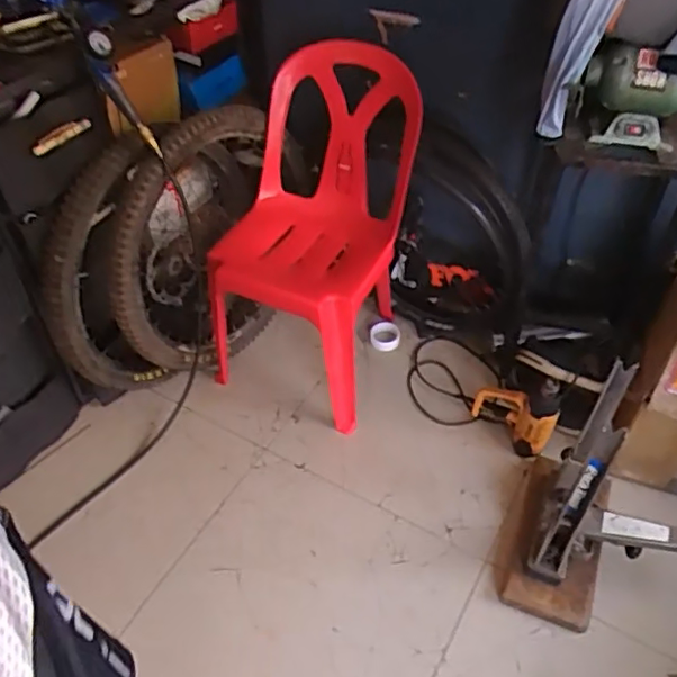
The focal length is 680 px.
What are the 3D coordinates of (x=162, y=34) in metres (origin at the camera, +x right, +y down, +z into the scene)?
(-0.433, -0.748, 1.668)

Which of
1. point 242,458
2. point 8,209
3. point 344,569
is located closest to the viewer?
point 8,209

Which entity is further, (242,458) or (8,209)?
(242,458)

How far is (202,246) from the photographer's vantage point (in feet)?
5.660

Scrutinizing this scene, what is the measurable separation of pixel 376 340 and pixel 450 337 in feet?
0.687

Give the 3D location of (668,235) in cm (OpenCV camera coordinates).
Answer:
(72.9, -22.7, 149.5)

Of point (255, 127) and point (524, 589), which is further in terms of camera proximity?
point (255, 127)

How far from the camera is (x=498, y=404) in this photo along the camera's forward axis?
168.0cm

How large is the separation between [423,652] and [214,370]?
0.884 meters

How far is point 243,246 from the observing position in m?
1.622

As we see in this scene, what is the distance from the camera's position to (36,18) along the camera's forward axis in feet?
4.699

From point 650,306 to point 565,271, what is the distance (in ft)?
0.714

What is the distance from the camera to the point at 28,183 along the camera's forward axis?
1.353m

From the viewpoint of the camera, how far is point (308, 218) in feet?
5.420

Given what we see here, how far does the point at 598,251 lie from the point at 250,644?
3.947ft

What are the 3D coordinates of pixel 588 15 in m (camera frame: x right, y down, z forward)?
(0.446, -0.576, 1.201)

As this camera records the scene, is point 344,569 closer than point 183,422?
Yes

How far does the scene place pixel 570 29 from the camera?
48.45 inches

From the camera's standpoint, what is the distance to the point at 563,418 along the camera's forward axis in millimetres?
1681

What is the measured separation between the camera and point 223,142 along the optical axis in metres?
1.636

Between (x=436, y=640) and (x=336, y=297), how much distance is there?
2.415 feet

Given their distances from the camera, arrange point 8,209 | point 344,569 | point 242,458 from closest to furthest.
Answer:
1. point 8,209
2. point 344,569
3. point 242,458

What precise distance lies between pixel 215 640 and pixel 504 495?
0.718 m
